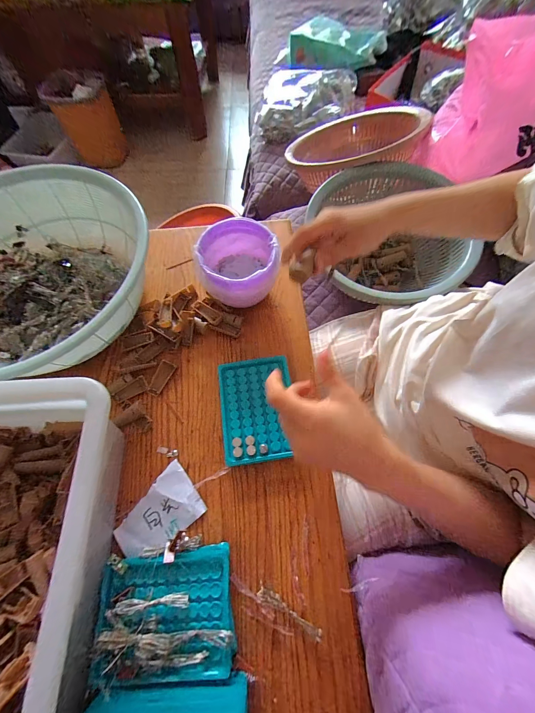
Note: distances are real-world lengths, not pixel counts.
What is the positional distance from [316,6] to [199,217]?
37.80 inches

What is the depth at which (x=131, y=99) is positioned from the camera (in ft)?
4.320

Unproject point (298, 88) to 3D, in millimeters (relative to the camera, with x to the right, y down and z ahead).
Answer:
(79, -688, 707)

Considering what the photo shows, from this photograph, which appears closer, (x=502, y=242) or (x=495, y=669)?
(x=495, y=669)

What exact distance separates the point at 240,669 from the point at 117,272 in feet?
1.701

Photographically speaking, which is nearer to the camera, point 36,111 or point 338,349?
point 338,349

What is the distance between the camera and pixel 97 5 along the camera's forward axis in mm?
1092

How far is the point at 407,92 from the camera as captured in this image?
2.410 ft

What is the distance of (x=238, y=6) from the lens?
164.5cm

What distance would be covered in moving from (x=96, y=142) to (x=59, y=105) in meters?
0.162

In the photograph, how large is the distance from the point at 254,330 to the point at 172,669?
0.374 meters

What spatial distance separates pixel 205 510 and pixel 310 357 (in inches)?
9.50

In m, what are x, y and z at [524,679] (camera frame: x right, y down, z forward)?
(0.162, 0.203, 0.173)

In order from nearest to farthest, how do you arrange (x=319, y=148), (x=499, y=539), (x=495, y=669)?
1. (x=495, y=669)
2. (x=499, y=539)
3. (x=319, y=148)

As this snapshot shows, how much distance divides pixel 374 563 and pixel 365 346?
272 mm

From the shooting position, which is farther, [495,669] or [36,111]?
[36,111]

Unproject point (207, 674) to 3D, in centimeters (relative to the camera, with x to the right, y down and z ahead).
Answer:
(-5.4, 29.0, 25.1)

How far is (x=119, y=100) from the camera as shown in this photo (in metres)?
1.325

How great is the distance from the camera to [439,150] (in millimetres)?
475

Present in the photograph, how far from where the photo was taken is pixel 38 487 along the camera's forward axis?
0.297 meters

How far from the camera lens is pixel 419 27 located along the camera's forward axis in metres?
0.809

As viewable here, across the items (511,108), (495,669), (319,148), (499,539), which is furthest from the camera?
(319,148)

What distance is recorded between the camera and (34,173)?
1.311 ft
